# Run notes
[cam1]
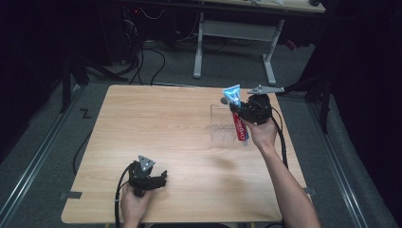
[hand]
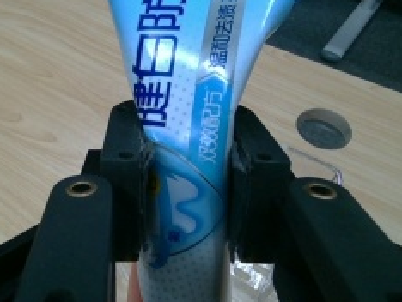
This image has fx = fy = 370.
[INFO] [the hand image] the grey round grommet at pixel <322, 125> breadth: 2 inches
